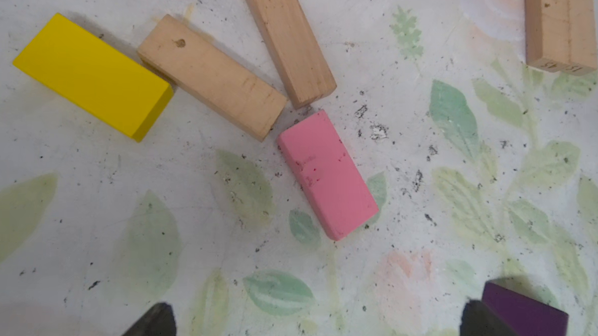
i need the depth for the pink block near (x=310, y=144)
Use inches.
7.1 inches.
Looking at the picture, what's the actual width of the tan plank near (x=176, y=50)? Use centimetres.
2.6 centimetres.
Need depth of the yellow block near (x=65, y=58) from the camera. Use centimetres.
16.0 centimetres.
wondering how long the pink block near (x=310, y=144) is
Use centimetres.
6.0 centimetres.
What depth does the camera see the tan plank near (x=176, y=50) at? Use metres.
0.173 metres.
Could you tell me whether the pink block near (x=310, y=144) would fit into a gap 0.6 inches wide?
No.
